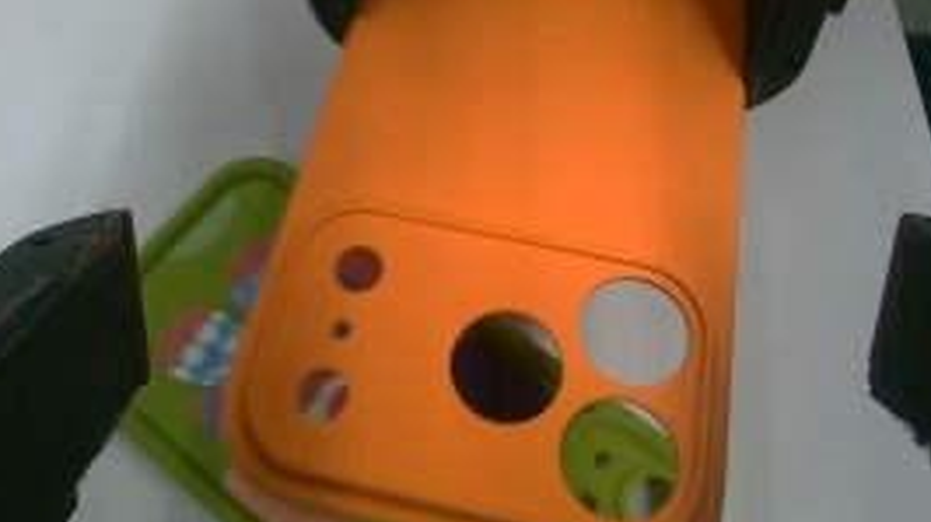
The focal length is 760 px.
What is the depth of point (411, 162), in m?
0.129
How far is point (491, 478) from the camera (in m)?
0.107
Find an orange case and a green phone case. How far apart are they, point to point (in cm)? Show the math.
Orange case: pixel (523, 169), depth ≈ 12.9 cm
Green phone case: pixel (229, 296), depth ≈ 19.1 cm
Offset in the image plane ≈ 7.4 cm
Depth offset = 19.1 - 12.9 = 6.2 cm
Straight-line distance = √(offset in the image plane² + depth offset²) = √(7.4² + 6.2²) = 9.7 cm
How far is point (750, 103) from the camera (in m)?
0.142
